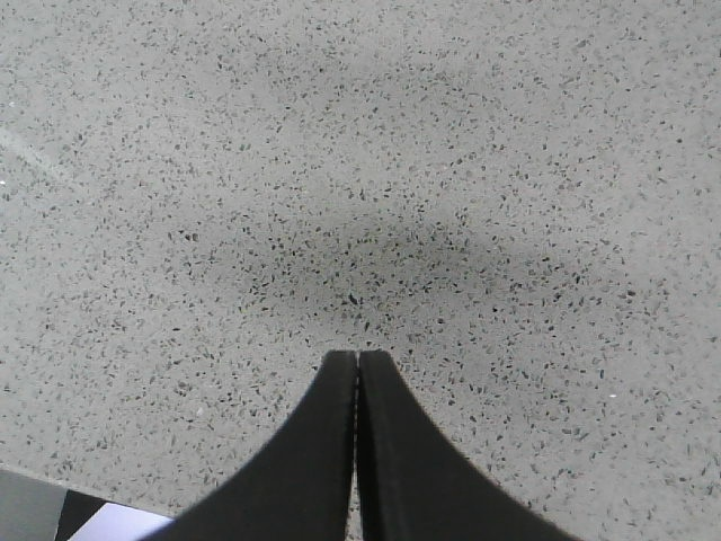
Could you estimate how far the surface at x=466, y=69 is from the camera? A rough figure will do. Write numbers in words. -> Two hundred seventy-three millimetres
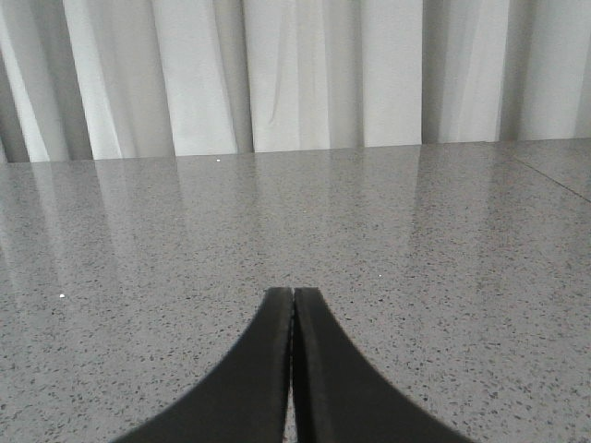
Could you estimate how far the surface at x=313, y=411 is from the camera? A rough figure will do. Write numbers in words. -> Sixty-nine millimetres
